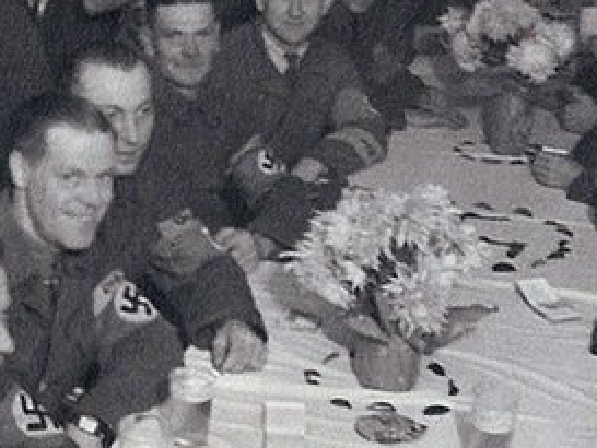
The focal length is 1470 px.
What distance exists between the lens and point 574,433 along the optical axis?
3.28 metres

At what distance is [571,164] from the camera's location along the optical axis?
5.30 meters

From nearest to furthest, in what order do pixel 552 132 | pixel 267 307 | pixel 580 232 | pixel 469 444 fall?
pixel 469 444
pixel 267 307
pixel 580 232
pixel 552 132

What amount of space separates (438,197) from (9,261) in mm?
1018

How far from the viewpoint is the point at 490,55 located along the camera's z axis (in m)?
5.53

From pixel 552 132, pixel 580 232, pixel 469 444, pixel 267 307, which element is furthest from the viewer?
pixel 552 132

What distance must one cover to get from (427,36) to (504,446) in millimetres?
4641

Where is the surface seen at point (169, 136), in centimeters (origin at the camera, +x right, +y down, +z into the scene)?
(-42, -28, 476)

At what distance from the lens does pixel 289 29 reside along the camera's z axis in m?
5.57

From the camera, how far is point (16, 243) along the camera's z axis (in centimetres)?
348

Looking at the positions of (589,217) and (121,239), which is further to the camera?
(589,217)

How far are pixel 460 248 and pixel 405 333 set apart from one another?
0.23 m

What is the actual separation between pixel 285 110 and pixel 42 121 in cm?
220

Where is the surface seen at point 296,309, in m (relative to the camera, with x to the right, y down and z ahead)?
(-0.01, 0.23, 3.91)

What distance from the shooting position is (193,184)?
15.8ft

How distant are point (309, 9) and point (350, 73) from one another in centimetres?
34

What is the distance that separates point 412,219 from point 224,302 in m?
0.63

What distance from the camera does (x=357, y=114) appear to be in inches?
219

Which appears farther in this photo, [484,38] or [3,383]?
[484,38]

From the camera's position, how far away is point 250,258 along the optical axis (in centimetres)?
423

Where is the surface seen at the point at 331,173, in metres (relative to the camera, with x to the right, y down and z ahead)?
(0.11, -0.17, 5.12)

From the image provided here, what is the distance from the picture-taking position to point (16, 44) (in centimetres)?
544
